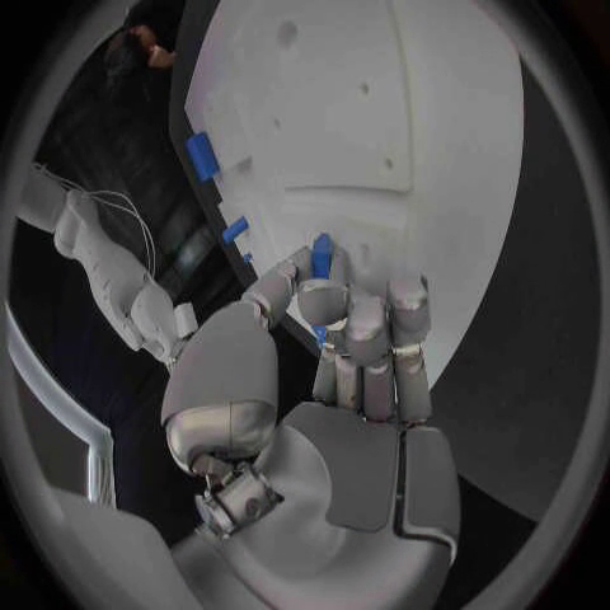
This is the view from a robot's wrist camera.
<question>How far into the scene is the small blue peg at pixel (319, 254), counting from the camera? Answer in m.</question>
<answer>Around 0.121m.</answer>
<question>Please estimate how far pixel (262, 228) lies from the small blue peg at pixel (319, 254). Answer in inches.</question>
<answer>Estimated: 4.9in.</answer>
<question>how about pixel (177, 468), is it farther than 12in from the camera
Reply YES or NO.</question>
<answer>YES</answer>
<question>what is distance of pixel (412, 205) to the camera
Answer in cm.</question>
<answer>Around 7.9cm.</answer>
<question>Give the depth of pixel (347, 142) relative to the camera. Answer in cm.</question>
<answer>It's 7.6cm away.</answer>
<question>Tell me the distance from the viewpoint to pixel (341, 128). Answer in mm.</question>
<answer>That's 73mm.</answer>
